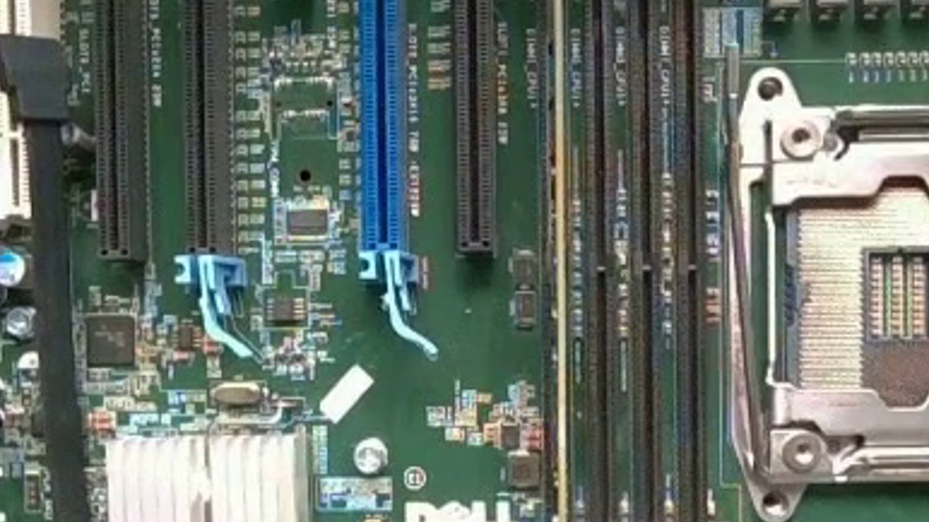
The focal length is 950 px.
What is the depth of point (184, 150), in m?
0.220
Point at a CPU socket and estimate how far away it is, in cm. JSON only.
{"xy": [901, 248], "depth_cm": 21.1}
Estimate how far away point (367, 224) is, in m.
0.213
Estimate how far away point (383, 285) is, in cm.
21.6
